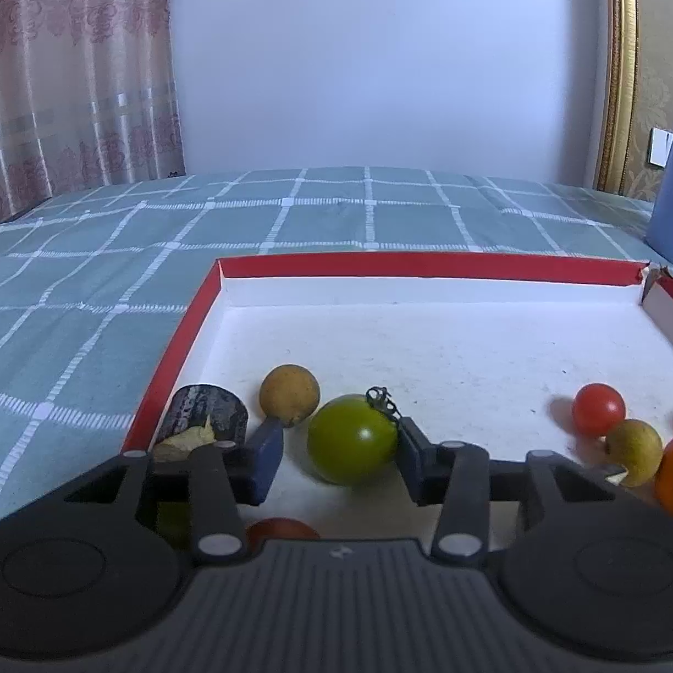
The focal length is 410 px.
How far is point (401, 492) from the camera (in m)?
0.147
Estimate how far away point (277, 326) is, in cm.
23.6
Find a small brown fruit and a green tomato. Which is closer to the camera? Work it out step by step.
Small brown fruit: at (289, 391), depth ≈ 16.6 cm
Green tomato: at (350, 440), depth ≈ 12.9 cm
Compare the depths: 12.9 < 16.6
Answer: green tomato
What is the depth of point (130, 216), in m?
0.417
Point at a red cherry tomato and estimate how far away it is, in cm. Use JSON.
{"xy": [597, 406], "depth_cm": 15.5}
